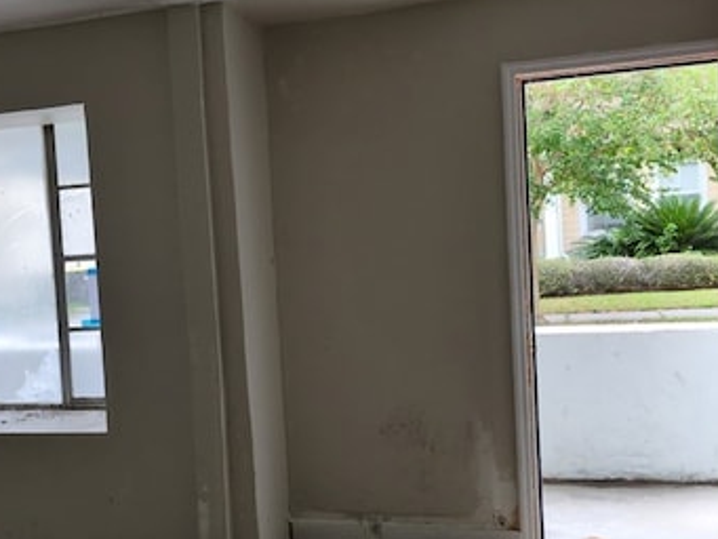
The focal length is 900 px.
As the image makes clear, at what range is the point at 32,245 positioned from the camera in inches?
179

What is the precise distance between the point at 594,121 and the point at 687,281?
1.55m

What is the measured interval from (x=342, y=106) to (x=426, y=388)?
133 centimetres

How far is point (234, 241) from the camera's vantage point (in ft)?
12.3

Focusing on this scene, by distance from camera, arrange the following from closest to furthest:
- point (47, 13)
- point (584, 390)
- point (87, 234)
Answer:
point (47, 13), point (87, 234), point (584, 390)

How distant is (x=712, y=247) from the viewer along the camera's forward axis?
24.4ft

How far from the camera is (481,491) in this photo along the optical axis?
4065mm

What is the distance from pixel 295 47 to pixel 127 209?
42.5 inches

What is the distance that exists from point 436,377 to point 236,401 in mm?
915

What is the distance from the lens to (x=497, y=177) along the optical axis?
4.01 meters

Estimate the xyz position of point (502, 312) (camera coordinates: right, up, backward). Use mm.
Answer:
(610, -191, -4016)

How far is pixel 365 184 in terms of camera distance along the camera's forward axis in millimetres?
4122

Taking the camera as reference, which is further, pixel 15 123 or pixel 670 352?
pixel 670 352

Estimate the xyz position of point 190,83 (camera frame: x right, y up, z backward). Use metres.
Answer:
(-0.70, 0.77, -3.73)

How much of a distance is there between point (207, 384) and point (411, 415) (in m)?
0.96

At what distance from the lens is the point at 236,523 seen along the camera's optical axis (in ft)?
12.5

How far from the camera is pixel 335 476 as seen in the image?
4.19 m

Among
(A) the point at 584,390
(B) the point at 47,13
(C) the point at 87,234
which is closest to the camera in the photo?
(B) the point at 47,13

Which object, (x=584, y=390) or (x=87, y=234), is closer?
(x=87, y=234)

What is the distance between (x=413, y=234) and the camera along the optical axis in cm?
409

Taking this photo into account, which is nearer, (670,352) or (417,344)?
(417,344)

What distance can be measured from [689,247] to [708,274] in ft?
2.24

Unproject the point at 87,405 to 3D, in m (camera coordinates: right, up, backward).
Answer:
(-1.40, -0.70, -4.49)
